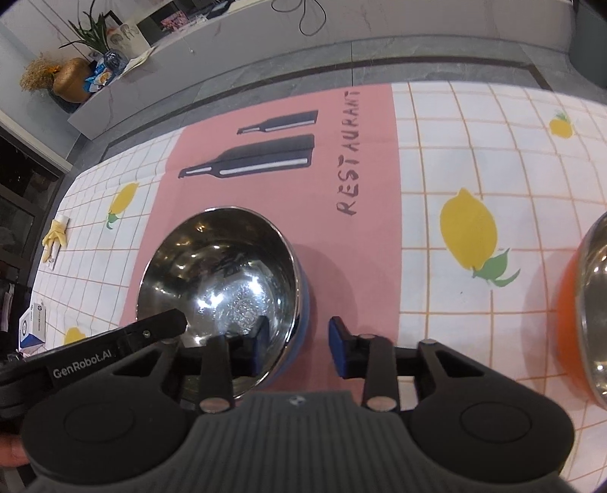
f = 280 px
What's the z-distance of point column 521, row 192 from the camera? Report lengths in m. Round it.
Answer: About 0.18 m from the camera.
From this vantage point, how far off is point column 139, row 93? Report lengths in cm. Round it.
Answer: It's about 132 cm away.
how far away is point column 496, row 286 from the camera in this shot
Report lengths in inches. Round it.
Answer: Estimated at 7 in.
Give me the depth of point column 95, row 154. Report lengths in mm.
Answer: Maybe 1552 mm.
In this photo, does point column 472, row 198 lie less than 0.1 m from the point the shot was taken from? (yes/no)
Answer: no
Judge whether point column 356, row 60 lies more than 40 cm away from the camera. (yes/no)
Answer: yes
